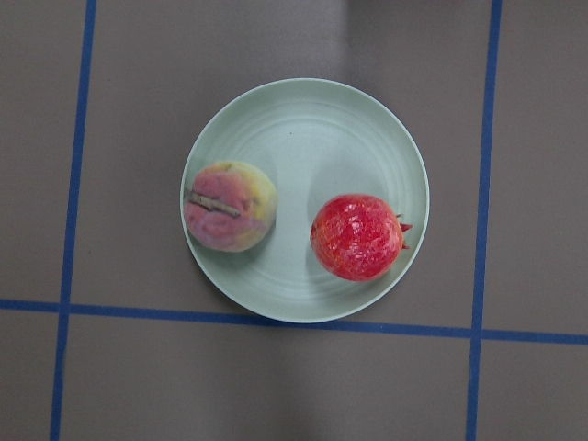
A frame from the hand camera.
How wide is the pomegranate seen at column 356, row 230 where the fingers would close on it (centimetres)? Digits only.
7.6

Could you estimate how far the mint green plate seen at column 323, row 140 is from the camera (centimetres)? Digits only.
41.5

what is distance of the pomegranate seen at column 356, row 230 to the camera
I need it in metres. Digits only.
0.346

